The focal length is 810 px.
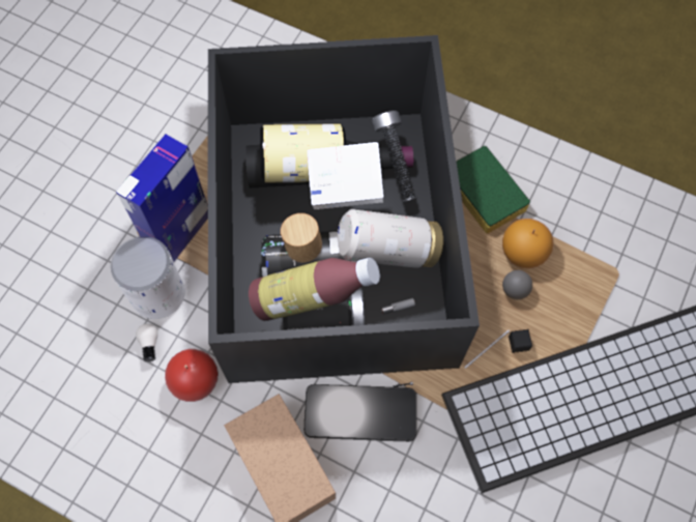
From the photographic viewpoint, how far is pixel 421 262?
1.015m

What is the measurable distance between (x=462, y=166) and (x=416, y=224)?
176 mm

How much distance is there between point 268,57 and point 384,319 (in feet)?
1.236

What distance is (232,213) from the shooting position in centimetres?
113.8

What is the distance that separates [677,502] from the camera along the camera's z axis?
99.2 centimetres

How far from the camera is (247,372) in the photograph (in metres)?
1.003

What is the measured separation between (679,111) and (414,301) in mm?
1401

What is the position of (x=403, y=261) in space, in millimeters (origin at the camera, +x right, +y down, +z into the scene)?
(69, 1, 1008)

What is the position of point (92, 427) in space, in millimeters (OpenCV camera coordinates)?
(-324, 211, 1024)

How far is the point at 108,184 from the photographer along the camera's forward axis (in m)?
1.164

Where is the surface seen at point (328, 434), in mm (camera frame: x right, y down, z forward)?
(-24, 217, 1011)

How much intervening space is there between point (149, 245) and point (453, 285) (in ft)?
1.246

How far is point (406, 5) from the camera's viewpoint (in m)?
2.293

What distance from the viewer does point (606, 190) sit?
3.819 ft

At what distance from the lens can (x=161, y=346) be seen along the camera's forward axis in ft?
3.501

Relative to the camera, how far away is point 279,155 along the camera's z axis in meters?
1.028

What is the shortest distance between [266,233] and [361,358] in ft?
0.818
